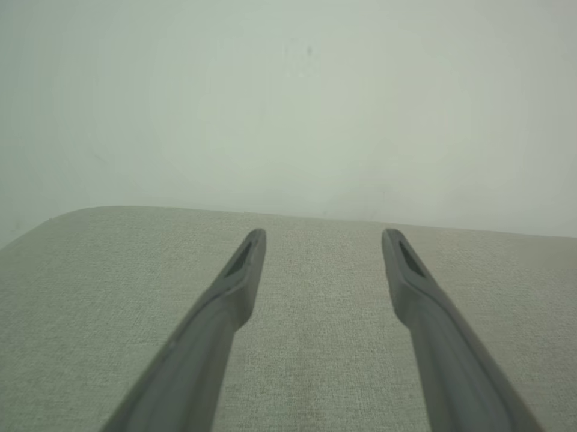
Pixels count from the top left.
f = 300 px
- Compute the depth of the surface at (x=535, y=148) in camera coordinates. Answer in metres. Digits only.
= 0.559
- From the camera, how far is the surface at (x=489, y=30)? Answer in metres. Digits only.
= 0.470
- Find which of the surface at (x=59, y=244) and the surface at (x=80, y=396) lies farther from the camera.
= surface at (x=59, y=244)
- Could you figure out which of the surface at (x=122, y=338) and the surface at (x=174, y=404) is farther away?
= surface at (x=122, y=338)
- Checking: how far is the surface at (x=331, y=262) from my camera right now? Answer in metres. Digits only.
= 0.336
- If I drew a straight line from the surface at (x=331, y=262) to the surface at (x=174, y=404), how long would it be? Answer in metres. Digits only.
= 0.288
- The surface at (x=489, y=30) from the surface at (x=80, y=396), distance? Answer in metres. Digits only.
= 0.722
